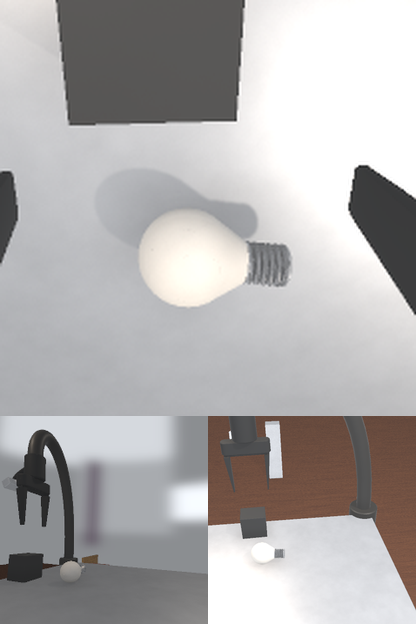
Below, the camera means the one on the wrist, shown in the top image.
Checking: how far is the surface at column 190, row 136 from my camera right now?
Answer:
Somewhere near 11.4 in.
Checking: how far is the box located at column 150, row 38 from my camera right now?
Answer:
Somewhere near 7.4 in.
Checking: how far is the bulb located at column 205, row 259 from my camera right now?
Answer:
Somewhere near 10.9 in.
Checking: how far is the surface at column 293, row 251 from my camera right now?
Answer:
Somewhere near 13.7 in.
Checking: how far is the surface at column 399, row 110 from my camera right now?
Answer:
Somewhere near 11.8 in.
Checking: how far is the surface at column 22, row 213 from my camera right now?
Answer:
Somewhere near 12.0 in.
